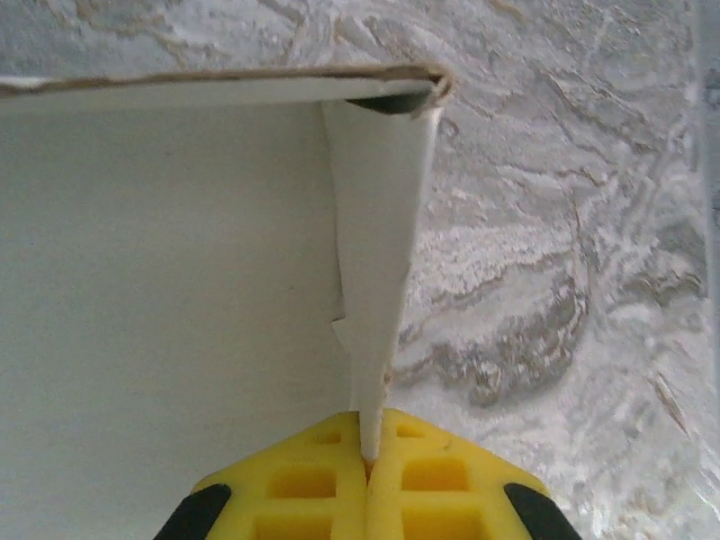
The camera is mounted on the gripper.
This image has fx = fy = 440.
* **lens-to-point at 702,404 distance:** 12 in
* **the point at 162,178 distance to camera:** 6 in
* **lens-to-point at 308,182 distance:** 7 in
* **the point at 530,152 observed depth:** 10 in
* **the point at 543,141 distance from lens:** 11 in
